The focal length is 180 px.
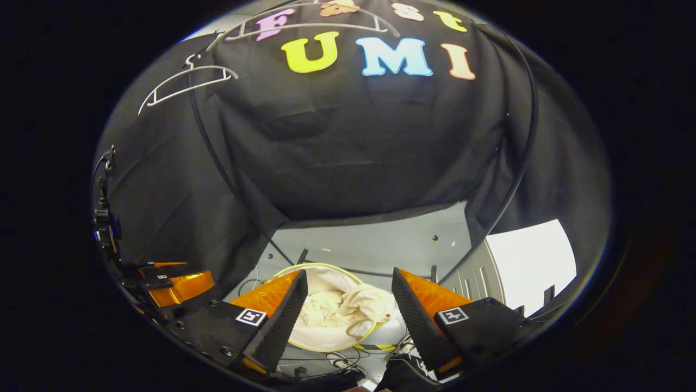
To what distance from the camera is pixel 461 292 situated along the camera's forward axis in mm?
463

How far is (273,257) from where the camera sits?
49.51 inches

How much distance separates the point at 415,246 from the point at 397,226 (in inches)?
9.35

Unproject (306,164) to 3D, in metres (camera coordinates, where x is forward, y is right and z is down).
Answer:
(0.966, -0.246, -0.232)

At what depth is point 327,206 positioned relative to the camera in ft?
3.96

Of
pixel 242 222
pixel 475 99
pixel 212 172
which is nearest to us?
pixel 475 99

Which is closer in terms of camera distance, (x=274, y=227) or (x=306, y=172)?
(x=306, y=172)

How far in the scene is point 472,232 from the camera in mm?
1014

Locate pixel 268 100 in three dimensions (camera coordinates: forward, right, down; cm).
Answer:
(68.5, -41.7, -57.6)

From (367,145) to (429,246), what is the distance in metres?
0.84

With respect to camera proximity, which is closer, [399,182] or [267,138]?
[267,138]

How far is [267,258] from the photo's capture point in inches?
49.58

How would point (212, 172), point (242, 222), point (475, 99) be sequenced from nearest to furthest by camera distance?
point (475, 99) < point (212, 172) < point (242, 222)

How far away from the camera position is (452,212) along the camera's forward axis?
47.37 inches

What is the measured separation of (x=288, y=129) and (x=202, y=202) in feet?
2.46

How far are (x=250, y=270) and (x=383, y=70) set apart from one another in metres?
1.79

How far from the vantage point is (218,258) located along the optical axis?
906mm

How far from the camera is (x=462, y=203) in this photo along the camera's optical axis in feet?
3.99

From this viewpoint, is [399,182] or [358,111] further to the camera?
[399,182]

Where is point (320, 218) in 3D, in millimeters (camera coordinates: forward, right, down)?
(1291, -219, 157)

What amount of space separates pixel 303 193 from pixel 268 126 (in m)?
0.53

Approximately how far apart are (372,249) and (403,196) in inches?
18.31

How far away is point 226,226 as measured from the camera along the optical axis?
1.02m
